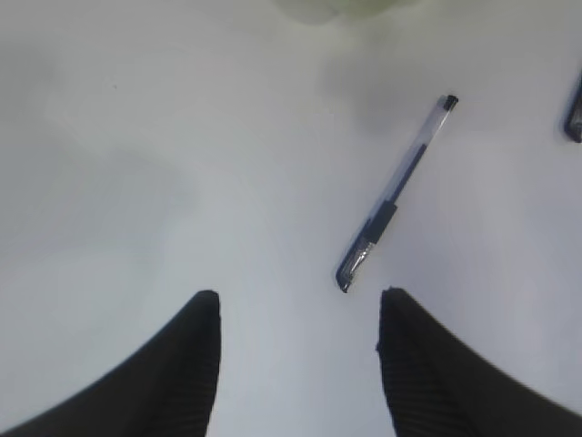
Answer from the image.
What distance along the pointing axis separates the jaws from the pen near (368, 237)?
Around 17 cm
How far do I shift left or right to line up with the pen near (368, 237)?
5 cm right
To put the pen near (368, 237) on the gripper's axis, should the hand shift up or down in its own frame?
Down
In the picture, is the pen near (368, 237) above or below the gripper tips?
Above
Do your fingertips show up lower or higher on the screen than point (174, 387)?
Higher
